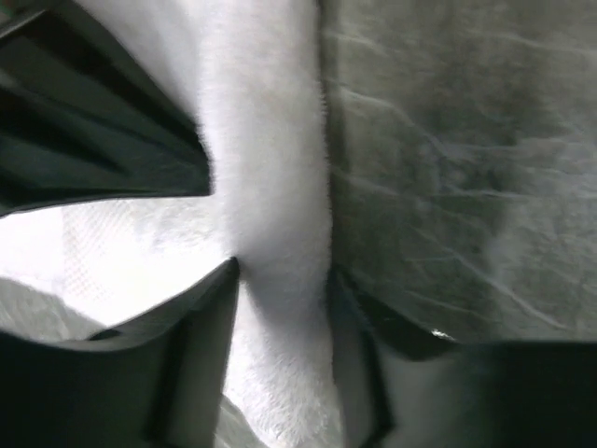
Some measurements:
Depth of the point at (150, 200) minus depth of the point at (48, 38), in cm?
about 5.8 centimeters
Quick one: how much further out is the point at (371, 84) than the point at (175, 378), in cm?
about 5.8 centimeters
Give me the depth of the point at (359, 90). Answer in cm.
about 12.8 centimeters
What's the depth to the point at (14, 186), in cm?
about 13.5 centimeters
